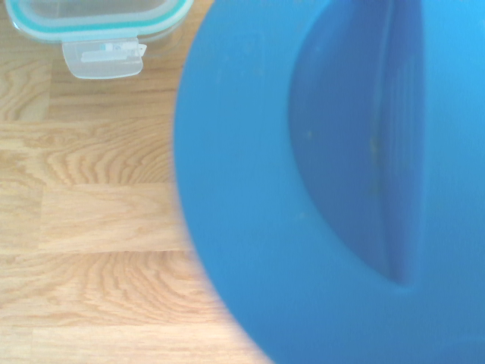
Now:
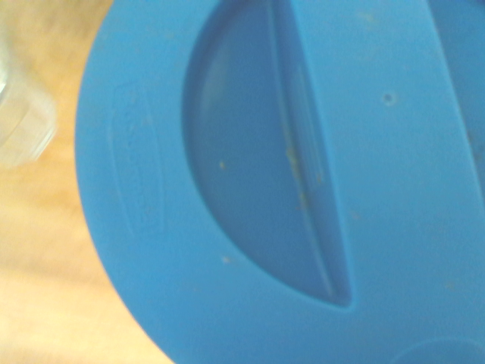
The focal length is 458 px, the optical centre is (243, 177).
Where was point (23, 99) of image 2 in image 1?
out of view
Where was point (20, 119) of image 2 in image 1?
out of view
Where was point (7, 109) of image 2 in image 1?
out of view
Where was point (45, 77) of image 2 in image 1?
out of view
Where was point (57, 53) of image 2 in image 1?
out of view
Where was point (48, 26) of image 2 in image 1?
out of view
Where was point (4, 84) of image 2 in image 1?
out of view
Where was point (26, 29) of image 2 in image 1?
out of view
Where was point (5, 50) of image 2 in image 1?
out of view
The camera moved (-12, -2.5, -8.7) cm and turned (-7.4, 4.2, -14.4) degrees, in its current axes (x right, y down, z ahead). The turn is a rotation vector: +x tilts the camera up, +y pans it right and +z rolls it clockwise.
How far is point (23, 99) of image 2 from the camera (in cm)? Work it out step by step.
In image 1: out of view, so can't triangulate
Depth: about 39.8 cm
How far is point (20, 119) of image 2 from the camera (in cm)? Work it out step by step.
In image 1: out of view, so can't triangulate
Depth: about 39.6 cm
